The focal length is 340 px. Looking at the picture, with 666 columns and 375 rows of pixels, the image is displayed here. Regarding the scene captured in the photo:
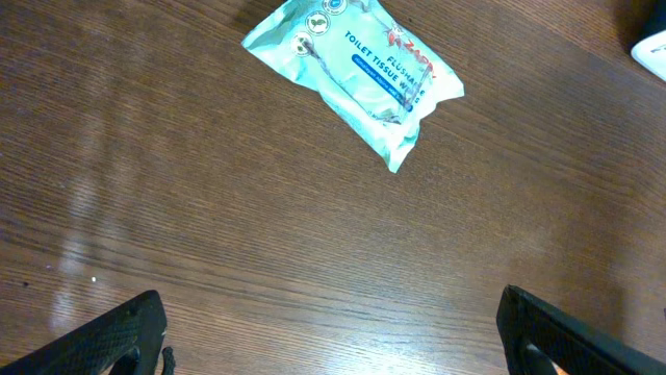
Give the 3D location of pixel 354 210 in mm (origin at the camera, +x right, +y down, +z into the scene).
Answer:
(14, 17, 248)

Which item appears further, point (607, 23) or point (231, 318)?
point (607, 23)

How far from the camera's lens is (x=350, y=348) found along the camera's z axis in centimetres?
25.9

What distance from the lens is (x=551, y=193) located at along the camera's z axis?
28.4 centimetres

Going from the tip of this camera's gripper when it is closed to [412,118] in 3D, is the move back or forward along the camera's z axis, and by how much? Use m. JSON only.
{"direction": "forward", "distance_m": 0.121}

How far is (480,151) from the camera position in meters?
0.265

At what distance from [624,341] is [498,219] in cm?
19.3

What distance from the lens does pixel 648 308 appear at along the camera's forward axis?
322mm

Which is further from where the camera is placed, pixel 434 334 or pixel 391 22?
pixel 434 334

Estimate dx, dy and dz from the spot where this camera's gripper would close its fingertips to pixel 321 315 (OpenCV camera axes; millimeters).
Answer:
(-9, 61, 156)

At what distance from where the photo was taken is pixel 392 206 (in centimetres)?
25.4

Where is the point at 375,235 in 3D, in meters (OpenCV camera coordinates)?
(0.030, 0.036, 0.253)

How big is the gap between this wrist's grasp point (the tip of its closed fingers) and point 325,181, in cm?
15.1

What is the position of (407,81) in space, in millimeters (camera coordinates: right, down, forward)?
(44, -65, 206)

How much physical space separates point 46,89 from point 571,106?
1.239 feet

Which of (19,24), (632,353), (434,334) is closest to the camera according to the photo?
(632,353)

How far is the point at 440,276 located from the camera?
0.269 m

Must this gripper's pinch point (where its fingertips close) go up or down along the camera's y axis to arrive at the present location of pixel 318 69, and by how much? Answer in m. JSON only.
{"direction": "up", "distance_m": 0.104}

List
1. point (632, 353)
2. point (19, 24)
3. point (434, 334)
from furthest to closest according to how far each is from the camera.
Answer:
point (434, 334) > point (19, 24) > point (632, 353)

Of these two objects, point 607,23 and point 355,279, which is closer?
point 355,279

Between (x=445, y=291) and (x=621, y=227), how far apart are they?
0.181 metres

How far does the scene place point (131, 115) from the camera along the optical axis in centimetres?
20.9

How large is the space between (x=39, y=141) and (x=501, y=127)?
316 millimetres

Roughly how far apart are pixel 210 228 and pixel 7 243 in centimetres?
11.7

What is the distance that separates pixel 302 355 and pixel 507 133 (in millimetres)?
234

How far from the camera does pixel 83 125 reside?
204 mm

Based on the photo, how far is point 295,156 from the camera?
0.769 ft
